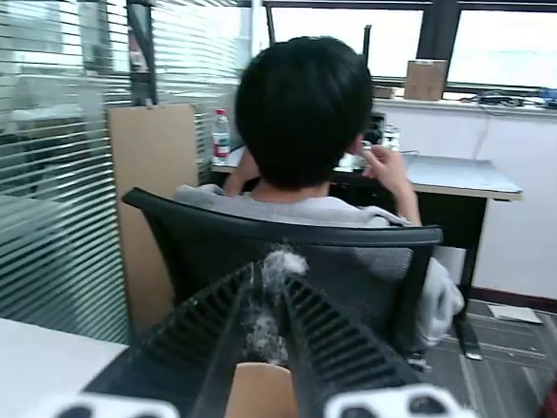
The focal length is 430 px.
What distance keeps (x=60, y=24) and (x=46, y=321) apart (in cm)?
66.6

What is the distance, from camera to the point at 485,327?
2033mm

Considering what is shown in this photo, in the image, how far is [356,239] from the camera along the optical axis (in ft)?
1.796

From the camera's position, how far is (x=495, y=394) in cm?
160.0

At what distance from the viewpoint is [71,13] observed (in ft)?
3.146

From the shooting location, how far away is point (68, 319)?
1084 millimetres

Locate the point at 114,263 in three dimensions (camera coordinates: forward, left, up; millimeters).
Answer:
(1213, 459, -153)

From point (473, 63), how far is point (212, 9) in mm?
1204

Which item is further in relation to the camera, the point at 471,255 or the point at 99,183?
the point at 471,255

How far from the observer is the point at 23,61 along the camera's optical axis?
86.6cm

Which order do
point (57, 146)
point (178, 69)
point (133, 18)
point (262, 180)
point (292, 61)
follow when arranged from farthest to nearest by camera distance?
point (178, 69) → point (133, 18) → point (57, 146) → point (262, 180) → point (292, 61)

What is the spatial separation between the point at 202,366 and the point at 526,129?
2.226 meters

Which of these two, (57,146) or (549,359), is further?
(549,359)

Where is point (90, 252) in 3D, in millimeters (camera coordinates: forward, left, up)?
(1119, 483, -111)

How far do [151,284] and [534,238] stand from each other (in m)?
1.825

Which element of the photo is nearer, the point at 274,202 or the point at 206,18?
the point at 274,202

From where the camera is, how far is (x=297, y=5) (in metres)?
1.974

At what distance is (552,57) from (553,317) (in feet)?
4.167

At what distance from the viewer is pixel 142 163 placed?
1.223m

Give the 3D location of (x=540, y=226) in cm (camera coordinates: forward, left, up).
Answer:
(207.2, -128.4, -8.6)

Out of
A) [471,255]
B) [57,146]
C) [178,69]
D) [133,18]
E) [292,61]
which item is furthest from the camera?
[471,255]

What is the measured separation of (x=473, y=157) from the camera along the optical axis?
80.75 inches

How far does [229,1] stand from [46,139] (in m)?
0.980
